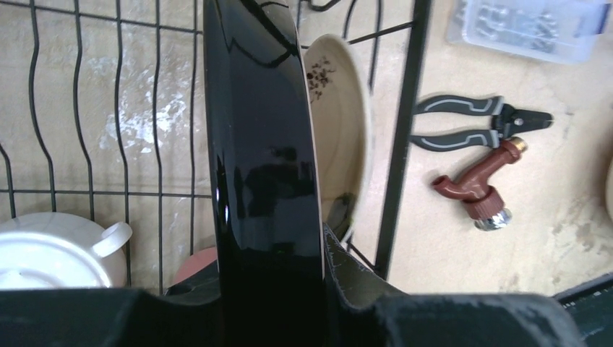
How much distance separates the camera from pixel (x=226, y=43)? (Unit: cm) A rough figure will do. 7 centimeters
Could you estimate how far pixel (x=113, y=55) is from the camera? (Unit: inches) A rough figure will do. 10 inches
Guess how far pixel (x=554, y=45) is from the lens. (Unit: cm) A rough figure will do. 29 centimeters
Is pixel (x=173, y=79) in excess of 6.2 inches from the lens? yes
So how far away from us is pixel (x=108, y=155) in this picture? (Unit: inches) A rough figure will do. 10 inches
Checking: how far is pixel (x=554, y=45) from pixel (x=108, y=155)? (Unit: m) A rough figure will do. 0.42 meters
